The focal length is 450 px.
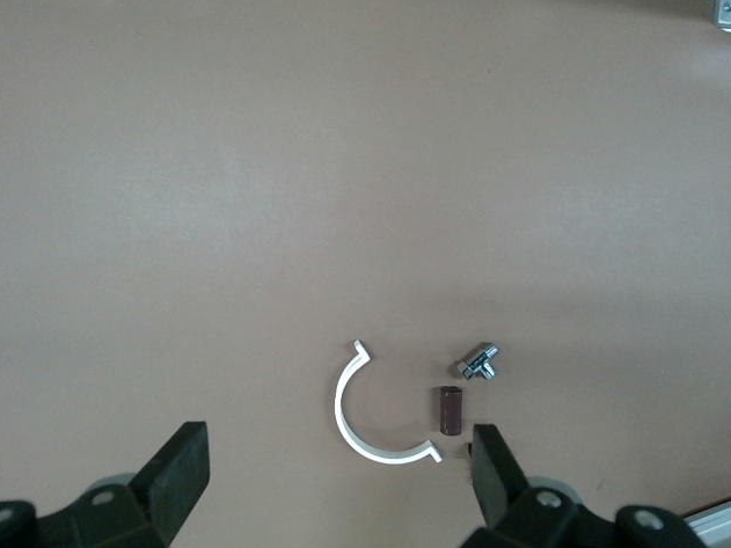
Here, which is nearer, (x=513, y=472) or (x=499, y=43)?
(x=513, y=472)

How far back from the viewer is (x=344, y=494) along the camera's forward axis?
632 millimetres

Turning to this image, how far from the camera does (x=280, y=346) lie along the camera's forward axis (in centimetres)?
61.7

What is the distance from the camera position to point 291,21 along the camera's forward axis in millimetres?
588

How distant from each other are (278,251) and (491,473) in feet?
1.68

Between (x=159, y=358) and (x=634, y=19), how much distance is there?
31.13 inches

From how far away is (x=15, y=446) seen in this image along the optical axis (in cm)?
61.5

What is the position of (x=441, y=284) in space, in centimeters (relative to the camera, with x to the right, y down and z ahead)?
(10.5, 1.4, 61.7)

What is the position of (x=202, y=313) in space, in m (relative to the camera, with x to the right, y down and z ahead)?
(-0.223, 0.054, 0.611)

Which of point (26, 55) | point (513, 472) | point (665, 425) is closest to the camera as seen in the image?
point (513, 472)

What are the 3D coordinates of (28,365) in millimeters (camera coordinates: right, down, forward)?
(-461, 125, 609)

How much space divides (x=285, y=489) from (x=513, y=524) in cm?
60.7

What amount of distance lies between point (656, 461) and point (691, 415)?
8.4 centimetres

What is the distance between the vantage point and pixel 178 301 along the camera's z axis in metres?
0.61

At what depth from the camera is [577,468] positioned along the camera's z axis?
639mm

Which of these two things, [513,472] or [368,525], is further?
[368,525]

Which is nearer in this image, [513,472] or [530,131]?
[513,472]

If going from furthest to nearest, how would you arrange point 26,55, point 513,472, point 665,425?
point 665,425 > point 26,55 > point 513,472

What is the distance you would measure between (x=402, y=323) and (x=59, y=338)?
0.47 meters

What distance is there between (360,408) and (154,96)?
50.2 cm

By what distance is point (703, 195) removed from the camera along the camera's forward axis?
2.029 feet

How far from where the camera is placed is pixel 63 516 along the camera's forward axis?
105 mm

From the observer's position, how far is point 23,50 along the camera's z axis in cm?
58.2
